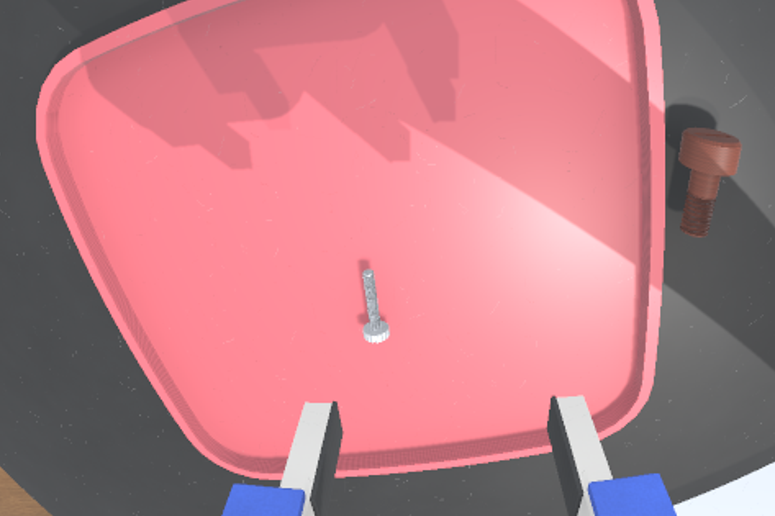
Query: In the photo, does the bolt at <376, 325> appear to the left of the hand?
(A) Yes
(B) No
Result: (A) Yes
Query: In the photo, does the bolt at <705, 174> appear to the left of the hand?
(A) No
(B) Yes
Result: (A) No
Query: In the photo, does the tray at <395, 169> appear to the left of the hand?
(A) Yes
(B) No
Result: (A) Yes
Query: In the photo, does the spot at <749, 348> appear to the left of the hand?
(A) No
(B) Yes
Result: (A) No
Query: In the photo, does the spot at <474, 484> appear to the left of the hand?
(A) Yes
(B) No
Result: (B) No
